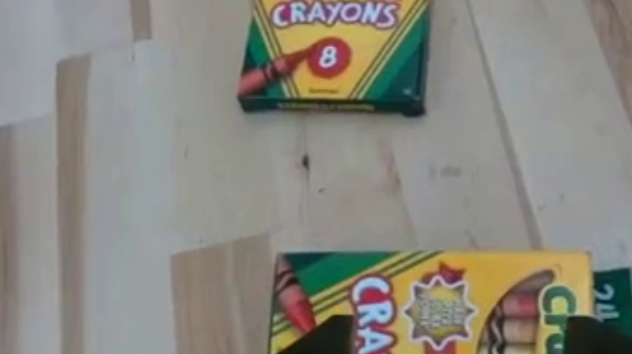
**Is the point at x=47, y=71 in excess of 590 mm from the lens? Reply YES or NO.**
NO

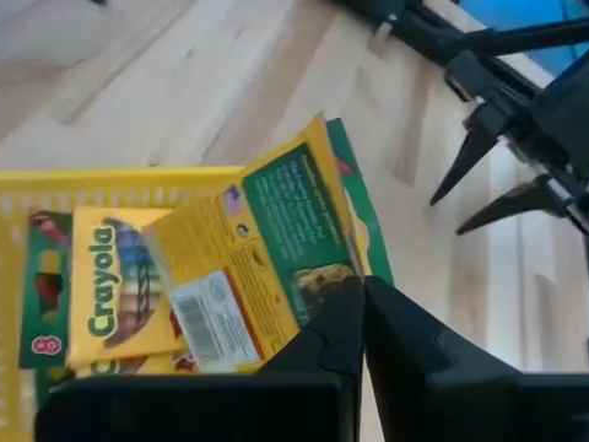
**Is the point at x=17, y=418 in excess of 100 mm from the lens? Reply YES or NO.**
YES

